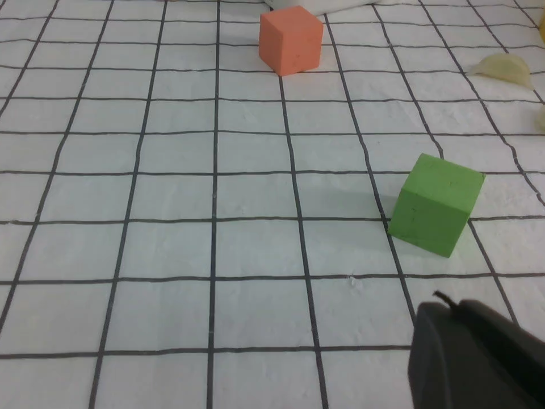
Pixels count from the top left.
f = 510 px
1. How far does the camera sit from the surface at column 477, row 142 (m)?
0.362 m
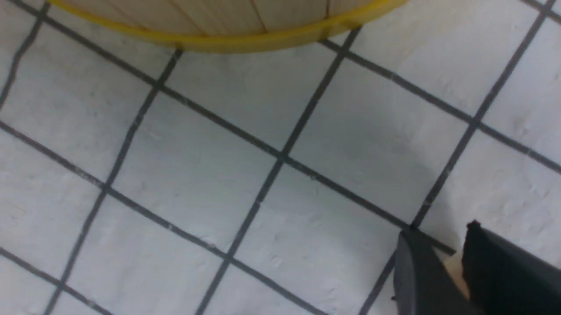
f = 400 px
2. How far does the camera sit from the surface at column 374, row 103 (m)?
0.133 m
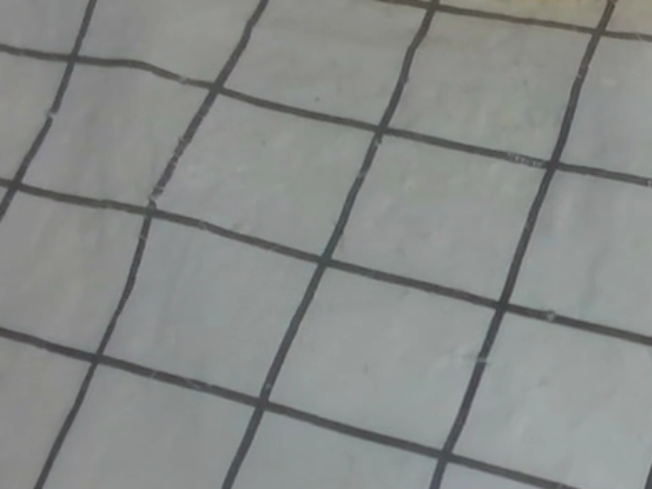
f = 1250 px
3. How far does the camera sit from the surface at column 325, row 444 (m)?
0.307 m
